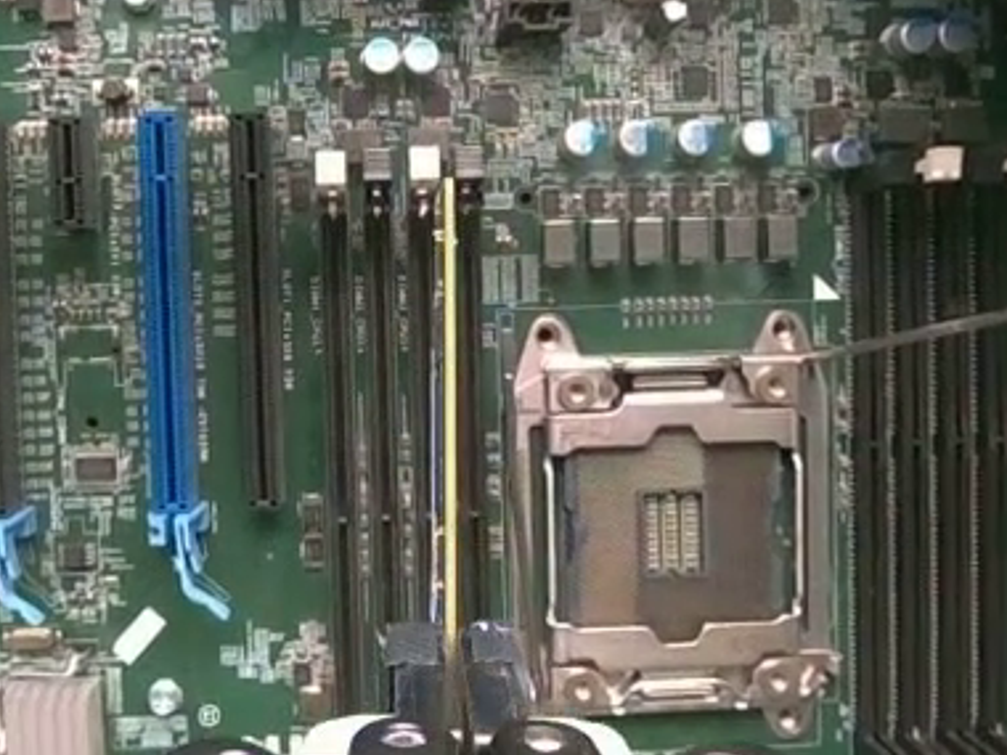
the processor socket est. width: 7.6 cm.
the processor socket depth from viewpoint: 24.4 cm.
